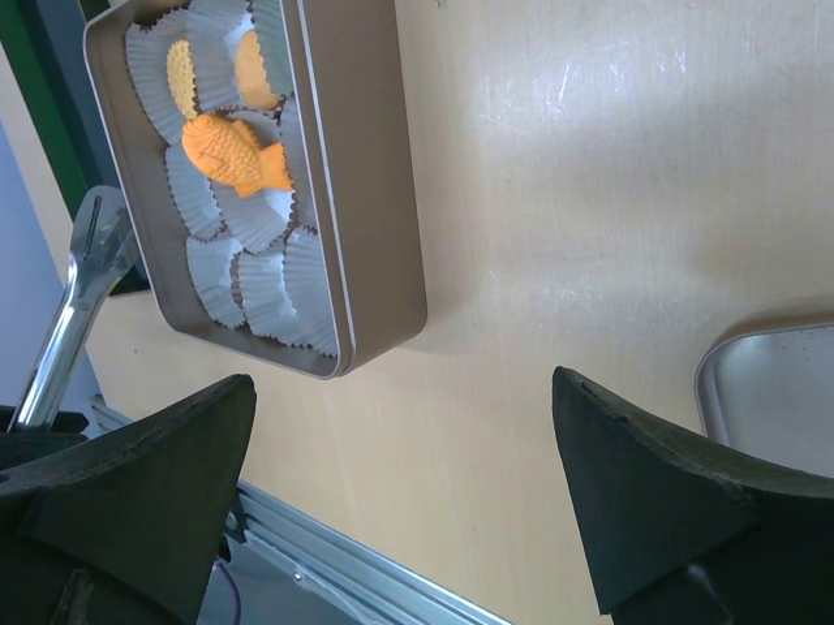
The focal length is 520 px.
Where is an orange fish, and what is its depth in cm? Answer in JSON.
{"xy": [222, 146], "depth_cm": 27.0}
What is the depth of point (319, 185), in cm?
20.3
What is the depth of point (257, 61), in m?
0.260
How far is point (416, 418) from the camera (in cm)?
29.9
